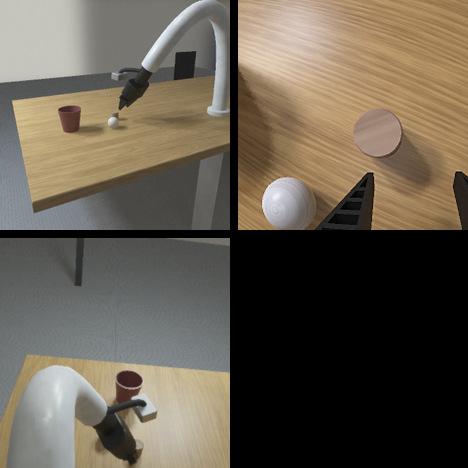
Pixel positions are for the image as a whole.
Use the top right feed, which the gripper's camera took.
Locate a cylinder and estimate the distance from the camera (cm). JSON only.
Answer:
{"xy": [377, 133], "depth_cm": 12.7}

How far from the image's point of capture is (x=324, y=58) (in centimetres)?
18.2

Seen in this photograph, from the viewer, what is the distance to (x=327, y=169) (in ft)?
0.531

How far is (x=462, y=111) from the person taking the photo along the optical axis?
0.491ft

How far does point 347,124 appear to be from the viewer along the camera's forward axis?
16.6cm

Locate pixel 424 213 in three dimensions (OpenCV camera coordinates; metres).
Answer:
(0.050, 0.073, 0.140)

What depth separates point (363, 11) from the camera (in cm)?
18.5

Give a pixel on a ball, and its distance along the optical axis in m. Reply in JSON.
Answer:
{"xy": [289, 205], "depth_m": 0.125}

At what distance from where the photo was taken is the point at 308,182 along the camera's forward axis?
16.3 centimetres

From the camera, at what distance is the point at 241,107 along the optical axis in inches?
7.50

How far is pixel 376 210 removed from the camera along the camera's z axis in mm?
148
